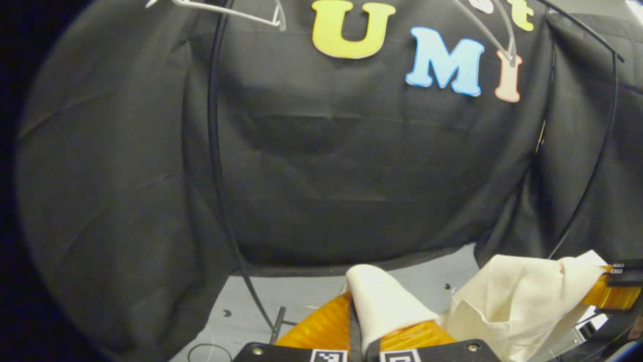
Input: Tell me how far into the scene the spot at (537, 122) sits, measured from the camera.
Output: approximately 32.1 centimeters
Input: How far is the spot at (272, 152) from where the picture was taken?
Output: approximately 34.8 centimeters
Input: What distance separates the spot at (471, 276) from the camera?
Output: approximately 40.2 centimeters
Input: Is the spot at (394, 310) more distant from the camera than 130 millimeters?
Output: nope
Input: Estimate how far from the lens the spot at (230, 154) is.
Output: approximately 34.6 centimeters
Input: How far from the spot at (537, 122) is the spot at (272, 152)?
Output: approximately 52.8 centimeters
